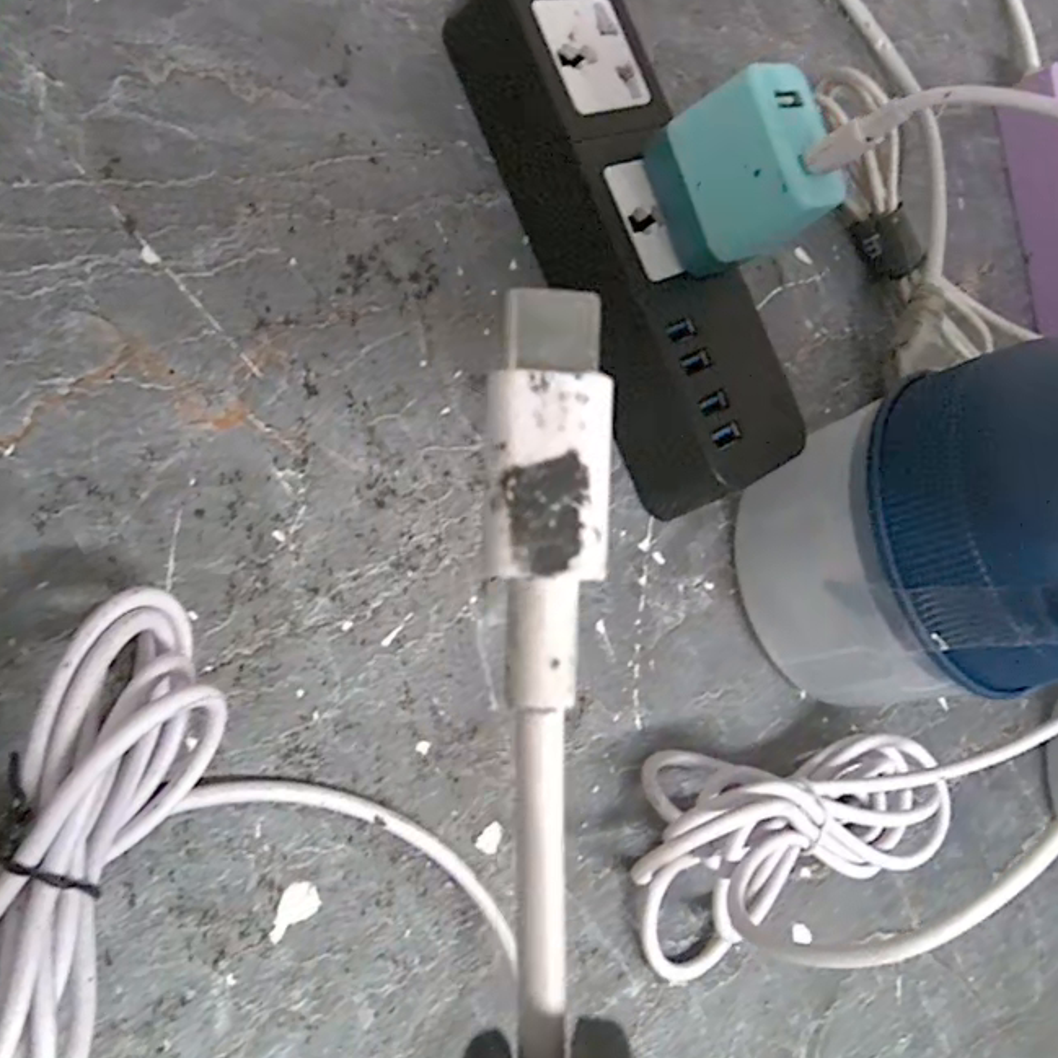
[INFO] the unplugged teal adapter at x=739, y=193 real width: 0.049 m
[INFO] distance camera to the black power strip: 0.311 m
